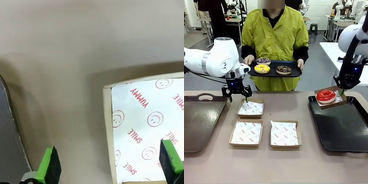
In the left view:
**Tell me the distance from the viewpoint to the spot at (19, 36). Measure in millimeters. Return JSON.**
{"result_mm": 168}

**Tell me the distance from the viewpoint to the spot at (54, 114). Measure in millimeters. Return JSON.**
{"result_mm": 188}

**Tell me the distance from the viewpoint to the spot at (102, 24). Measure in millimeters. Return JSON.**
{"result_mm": 164}

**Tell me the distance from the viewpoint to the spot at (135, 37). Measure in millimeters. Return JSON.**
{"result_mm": 167}

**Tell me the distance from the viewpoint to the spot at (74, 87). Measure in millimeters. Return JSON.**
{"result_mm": 180}

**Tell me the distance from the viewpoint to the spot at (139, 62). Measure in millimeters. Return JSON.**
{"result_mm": 173}

